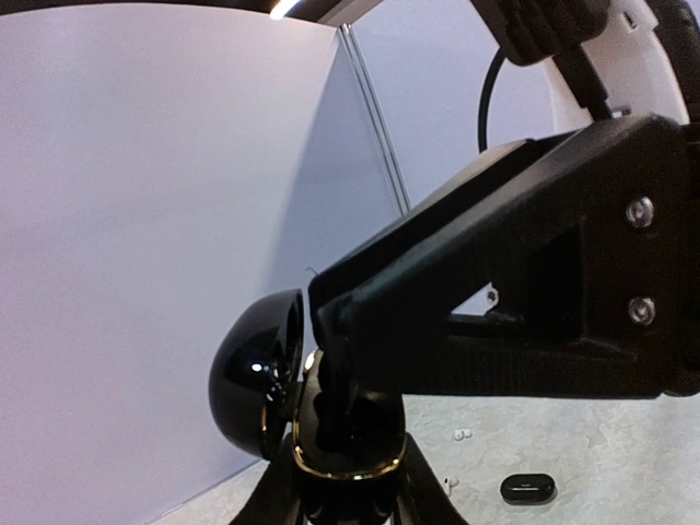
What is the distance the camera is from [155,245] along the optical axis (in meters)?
0.57

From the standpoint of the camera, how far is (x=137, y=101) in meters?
0.56

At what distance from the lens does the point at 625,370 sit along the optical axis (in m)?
0.06

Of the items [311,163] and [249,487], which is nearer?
[249,487]

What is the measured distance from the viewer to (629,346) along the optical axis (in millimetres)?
63

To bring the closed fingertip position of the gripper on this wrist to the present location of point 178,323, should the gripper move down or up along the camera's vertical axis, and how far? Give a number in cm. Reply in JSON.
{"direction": "down", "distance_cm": 5.8}

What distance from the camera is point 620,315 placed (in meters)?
0.06

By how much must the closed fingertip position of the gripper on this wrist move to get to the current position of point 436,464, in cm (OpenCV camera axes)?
(13.0, 24.6, 38.1)

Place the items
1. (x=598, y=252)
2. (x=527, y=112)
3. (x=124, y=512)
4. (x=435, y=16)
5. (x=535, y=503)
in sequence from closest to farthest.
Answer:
(x=598, y=252) < (x=535, y=503) < (x=124, y=512) < (x=527, y=112) < (x=435, y=16)

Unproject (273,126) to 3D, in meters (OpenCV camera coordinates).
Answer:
(-0.157, -0.284, 0.763)

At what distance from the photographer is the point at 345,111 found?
916 millimetres

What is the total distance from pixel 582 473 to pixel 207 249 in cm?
67.3

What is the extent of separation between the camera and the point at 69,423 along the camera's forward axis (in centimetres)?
42.8

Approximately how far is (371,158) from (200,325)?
607 millimetres

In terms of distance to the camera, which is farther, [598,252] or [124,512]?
[124,512]

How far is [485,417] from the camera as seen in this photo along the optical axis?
0.55 meters

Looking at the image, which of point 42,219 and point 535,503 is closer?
point 535,503

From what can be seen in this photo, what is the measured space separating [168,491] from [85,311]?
0.34 metres

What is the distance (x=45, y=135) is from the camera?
0.45 m

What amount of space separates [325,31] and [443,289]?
1.07 metres

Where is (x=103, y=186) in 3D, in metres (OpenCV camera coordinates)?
(-0.402, -0.118, 0.520)

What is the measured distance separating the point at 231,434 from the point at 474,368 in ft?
0.18

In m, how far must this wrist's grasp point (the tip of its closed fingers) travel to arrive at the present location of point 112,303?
0.56

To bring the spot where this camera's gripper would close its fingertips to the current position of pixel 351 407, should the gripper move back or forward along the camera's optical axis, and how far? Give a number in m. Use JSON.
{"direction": "back", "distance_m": 0.020}

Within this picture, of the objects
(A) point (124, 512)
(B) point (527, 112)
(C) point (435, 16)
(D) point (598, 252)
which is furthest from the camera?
(C) point (435, 16)

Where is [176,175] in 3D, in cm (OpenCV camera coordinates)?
(-30.3, -14.7, 60.9)

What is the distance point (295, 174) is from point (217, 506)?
2.175ft
